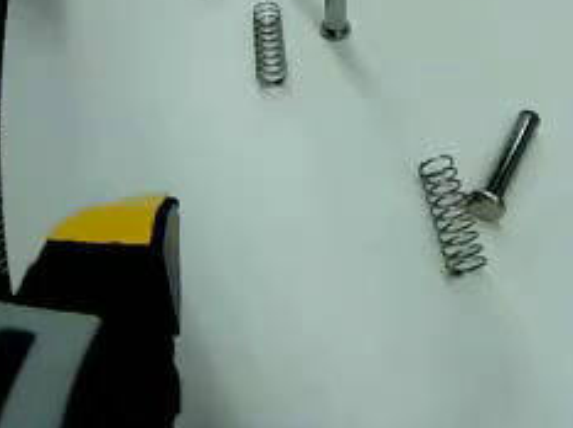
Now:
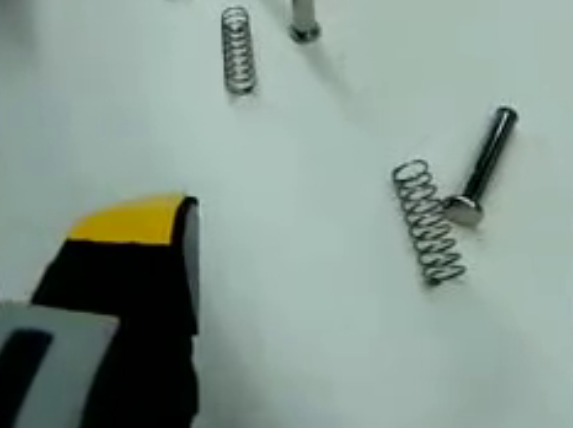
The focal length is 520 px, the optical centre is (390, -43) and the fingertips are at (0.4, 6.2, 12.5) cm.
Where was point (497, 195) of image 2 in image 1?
[519, 193]
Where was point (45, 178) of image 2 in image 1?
[69, 164]
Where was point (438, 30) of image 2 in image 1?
[464, 35]
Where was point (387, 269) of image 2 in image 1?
[407, 262]
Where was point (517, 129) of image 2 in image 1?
[539, 132]
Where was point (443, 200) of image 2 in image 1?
[468, 194]
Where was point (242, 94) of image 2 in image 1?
[272, 86]
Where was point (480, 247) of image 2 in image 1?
[501, 241]
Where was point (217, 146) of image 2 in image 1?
[241, 137]
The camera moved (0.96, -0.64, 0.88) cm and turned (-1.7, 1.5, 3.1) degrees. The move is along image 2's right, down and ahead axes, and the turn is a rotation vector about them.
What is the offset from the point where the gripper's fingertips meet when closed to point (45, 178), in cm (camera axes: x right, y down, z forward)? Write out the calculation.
Same point in image 1: (69, 164)
Lens distortion: too large to triangulate
Depth ≈ 18.2 cm
Right of the camera ≈ -15.7 cm
Down from the camera ≈ 10.0 cm
Offset = (right, down, depth) - fingertips = (-15.7, 10.0, 18.2) - (0.4, 6.2, 12.5) = (-16.1, 3.8, 5.7) cm
Would closing now pinch that exact spot? no
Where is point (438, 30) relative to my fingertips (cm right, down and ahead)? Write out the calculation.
Same point in image 1: (464, 35)
Lens distortion: small
Corrected for the turn = (464, 35) rotated by (1.7, -1.5, -3.1) degrees = (454, 15)
Shift in x = 454 - 438 = 16 px
Pixels from centre = 454 - 390 = 64 px
Depth = (focal length × move right - pixels from centre × move ahead) / shift = (520 × 0.96 - 64 × 0.88) / 16 = (499.2 - 56.32) / 16 = 442.88 / 16 = 27.7 cm
Right of the camera = (x - centre x) × depth / focal length = (438 - 390) × 27.7 / 520 = 2.6 cm
Down from the camera = (y - centre y) × depth / focal length = (30 - (-43)) × 27.7 / 520 = 3.9 cm
Offset = (right, down, depth) - fingertips = (2.6, 3.9, 27.7) - (0.4, 6.2, 12.5) = (2.2, -2.3, 15.2) cm
Would closing now pinch that exact spot? no
